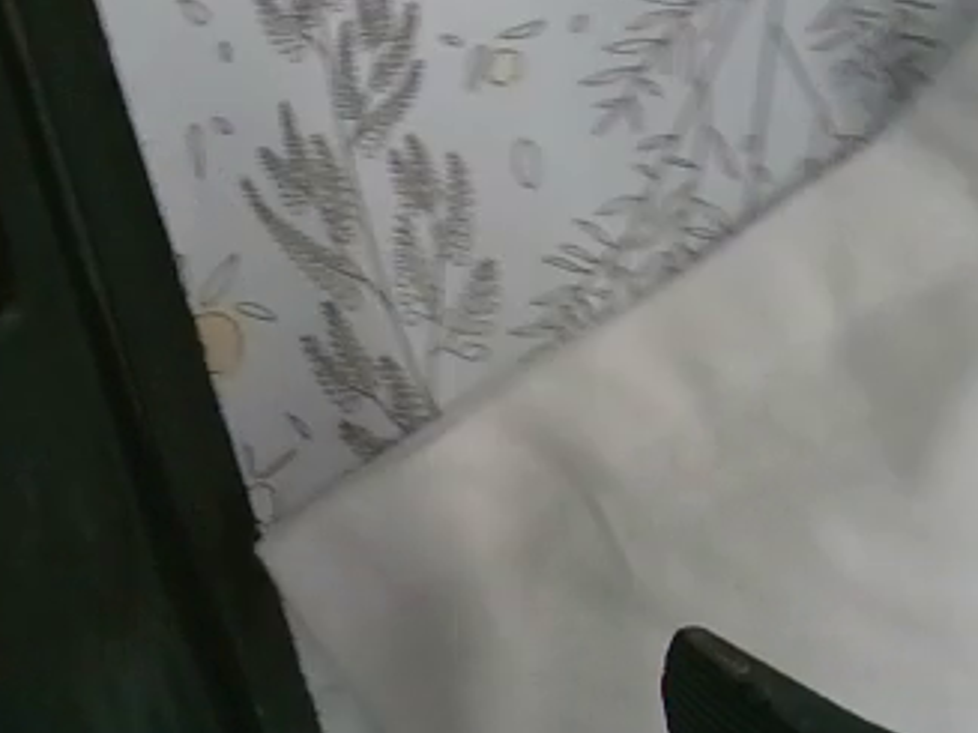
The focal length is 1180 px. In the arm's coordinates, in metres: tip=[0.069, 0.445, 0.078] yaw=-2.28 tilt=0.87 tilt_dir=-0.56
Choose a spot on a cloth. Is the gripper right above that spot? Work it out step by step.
Cloth: pixel (940, 447)
Going straight down, the gripper lands at: (389, 612)
Offset right in the picture ≈ 0.091 m
Offset up in the picture ≈ 0.029 m
Picture right, in the arm's axes = (cos(yaw), sin(yaw)) = (cos(-2.28), sin(-2.28)) = (-0.651, -0.759)
Picture up, in the arm's axes = (-sin(yaw), cos(yaw)) = (0.759, -0.651)
Move = offset right × picture right + offset up × picture up = 0.091 × (-0.651, -0.759) + 0.029 × (0.759, -0.651) = (-0.037, -0.088) m
New position = tip + move = (0.069, 0.445) + (-0.037, -0.088) = (0.032, 0.357) m
Length of the move = √((-0.037)² + (-0.088)²) = 0.095 m
Lined up (within 0.02 m)? 0.095 ≥ 0.02, so no
